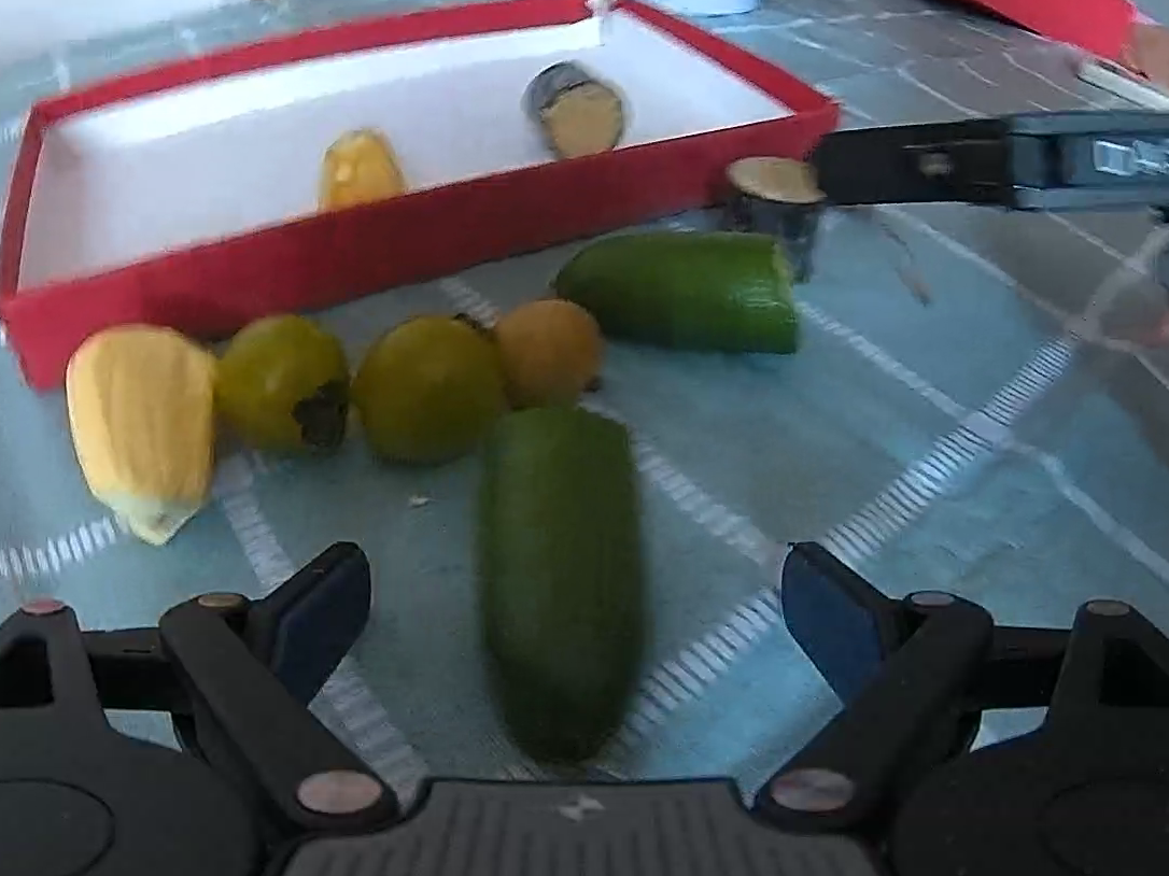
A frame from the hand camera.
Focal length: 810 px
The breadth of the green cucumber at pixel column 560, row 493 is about 3 centimeters.
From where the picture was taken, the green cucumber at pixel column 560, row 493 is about 15 centimeters away.
